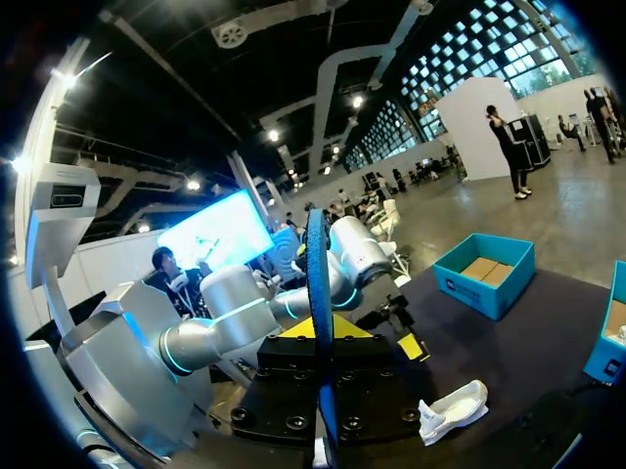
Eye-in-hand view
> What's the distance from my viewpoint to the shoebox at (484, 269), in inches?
29.0 in
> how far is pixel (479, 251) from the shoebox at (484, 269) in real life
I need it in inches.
4.9 in
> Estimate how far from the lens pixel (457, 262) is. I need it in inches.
32.6 in
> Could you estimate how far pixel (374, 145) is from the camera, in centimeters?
704.1 cm
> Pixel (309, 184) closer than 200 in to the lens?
No
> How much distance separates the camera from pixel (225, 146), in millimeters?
5186 mm
